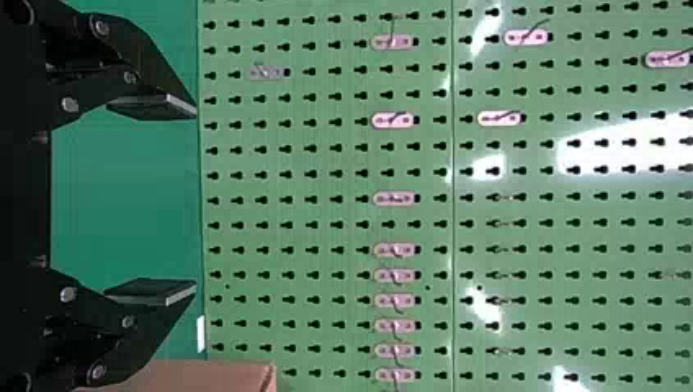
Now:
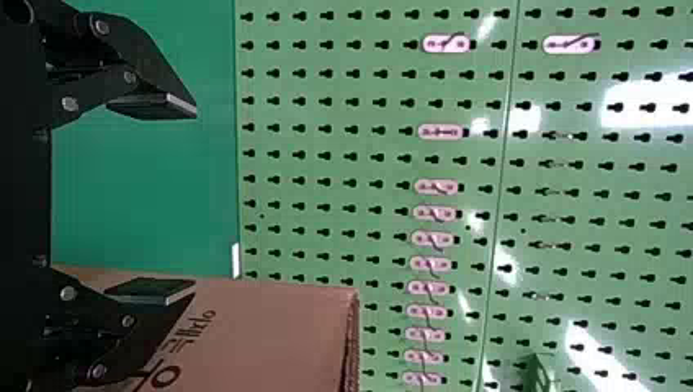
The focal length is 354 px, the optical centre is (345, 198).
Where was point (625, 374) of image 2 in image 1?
out of view
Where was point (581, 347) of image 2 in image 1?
out of view
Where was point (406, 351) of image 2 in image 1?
out of view
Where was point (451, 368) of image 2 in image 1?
out of view
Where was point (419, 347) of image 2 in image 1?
out of view
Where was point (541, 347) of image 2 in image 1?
out of view
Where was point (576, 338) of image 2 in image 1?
out of view
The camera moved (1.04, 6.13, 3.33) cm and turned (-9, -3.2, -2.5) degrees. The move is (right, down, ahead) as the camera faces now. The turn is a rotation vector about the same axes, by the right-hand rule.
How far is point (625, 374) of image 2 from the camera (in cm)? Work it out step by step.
In image 1: out of view, so can't triangulate
Estimated depth ≈ 60.9 cm
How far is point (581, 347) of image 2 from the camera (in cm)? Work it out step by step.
In image 1: out of view, so can't triangulate
Estimated depth ≈ 61.3 cm
